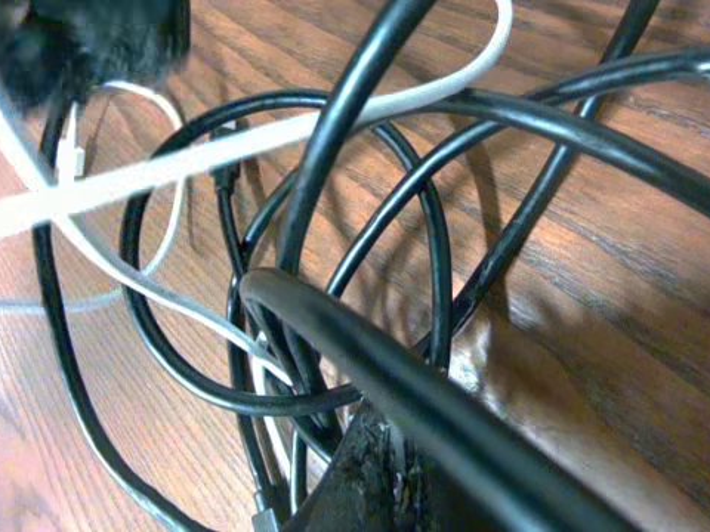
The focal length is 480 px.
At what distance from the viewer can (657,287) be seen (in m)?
0.091

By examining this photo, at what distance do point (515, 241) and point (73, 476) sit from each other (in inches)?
9.58

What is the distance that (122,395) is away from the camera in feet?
0.711

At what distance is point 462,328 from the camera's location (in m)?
0.117

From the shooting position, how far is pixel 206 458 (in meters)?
0.178

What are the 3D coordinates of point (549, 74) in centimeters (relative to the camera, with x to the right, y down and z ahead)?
(4.5, -4.4, 10.7)

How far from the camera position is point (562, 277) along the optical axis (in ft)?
0.335

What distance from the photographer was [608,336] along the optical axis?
96 mm

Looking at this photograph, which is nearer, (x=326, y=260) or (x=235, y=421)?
(x=326, y=260)

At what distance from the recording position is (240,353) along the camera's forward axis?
6.07 inches

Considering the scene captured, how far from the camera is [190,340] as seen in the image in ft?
0.613

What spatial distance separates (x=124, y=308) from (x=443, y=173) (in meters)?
0.163

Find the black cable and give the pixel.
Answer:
[363,362]

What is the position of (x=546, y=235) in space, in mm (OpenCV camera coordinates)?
(43, -7, 105)

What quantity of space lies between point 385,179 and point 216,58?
0.323ft

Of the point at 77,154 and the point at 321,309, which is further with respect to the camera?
the point at 77,154

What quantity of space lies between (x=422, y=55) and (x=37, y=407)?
273 millimetres

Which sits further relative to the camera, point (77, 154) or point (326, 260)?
point (77, 154)
